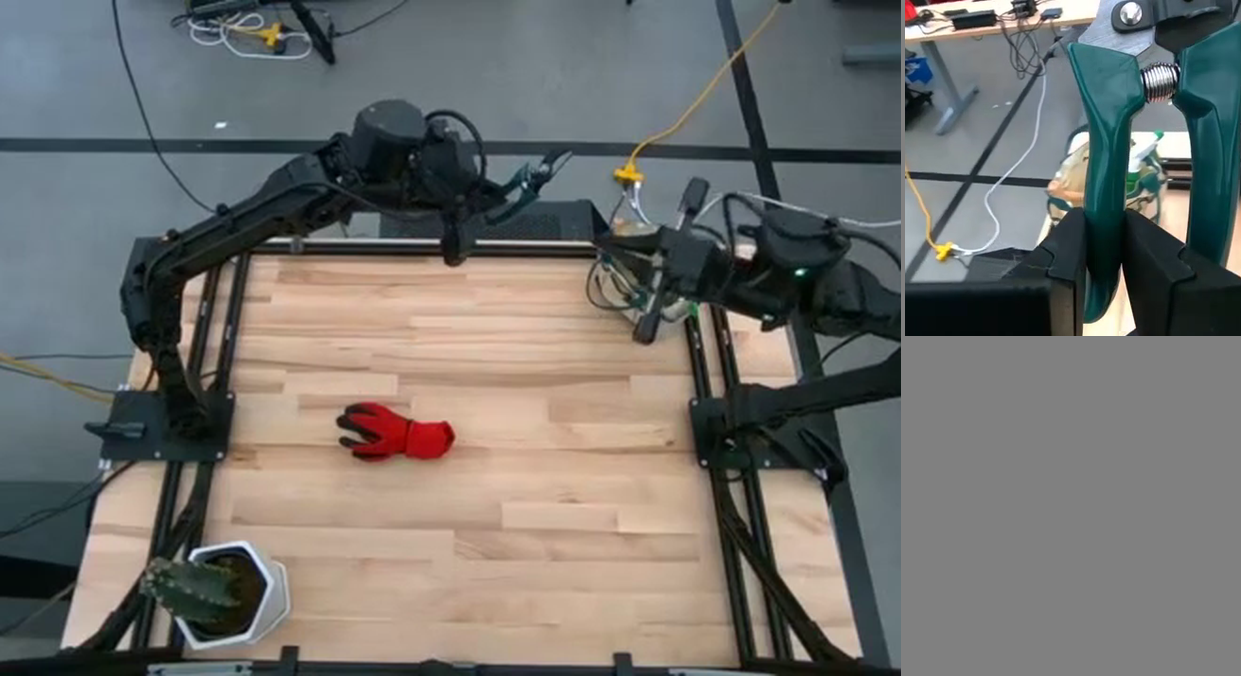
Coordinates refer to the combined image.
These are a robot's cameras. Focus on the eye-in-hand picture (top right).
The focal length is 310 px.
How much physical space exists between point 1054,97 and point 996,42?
1755 mm

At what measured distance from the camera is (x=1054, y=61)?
3.23 metres

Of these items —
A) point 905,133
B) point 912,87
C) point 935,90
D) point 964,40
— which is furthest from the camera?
point 964,40

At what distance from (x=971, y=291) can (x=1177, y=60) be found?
0.08m

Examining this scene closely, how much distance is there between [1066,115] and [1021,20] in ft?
2.66

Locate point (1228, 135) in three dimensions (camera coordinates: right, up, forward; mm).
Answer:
(44, 9, 85)

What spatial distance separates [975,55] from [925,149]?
5.752ft

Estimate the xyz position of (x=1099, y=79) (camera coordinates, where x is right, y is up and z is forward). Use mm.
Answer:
(8, 25, 88)

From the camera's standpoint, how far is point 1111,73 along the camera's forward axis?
0.285 feet

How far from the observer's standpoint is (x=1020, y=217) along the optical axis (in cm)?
174.3

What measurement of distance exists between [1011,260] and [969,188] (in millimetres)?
1349

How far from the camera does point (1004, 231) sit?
1688 mm

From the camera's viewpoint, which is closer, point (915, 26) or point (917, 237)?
point (917, 237)

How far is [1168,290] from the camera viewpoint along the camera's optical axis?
0.06 metres

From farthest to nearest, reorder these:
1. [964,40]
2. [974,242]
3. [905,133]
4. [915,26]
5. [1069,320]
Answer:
[964,40] > [905,133] > [915,26] > [974,242] > [1069,320]

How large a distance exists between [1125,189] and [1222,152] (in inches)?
1.17

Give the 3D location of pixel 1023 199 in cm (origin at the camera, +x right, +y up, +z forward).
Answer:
(-29.4, -18.8, 184.0)

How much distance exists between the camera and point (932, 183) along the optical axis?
210.1cm

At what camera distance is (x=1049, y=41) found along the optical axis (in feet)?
10.41

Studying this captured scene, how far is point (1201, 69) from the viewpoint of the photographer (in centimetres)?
8.5

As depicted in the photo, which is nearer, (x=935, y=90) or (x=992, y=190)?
(x=992, y=190)

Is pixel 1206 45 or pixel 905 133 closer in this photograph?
pixel 1206 45

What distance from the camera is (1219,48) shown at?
83 millimetres
